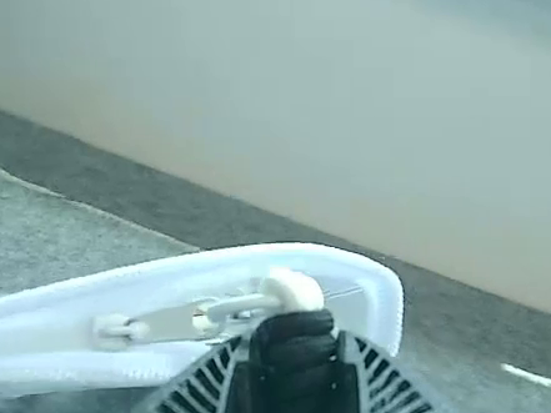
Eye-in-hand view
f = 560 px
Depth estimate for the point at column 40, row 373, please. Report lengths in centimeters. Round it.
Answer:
17 cm
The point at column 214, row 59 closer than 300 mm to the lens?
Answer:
no
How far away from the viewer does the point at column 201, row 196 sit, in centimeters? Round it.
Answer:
50 cm
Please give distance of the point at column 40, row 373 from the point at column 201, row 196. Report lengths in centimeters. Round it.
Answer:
34 cm
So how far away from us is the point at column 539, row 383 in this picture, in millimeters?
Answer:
390 mm
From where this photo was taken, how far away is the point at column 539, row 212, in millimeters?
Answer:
441 mm
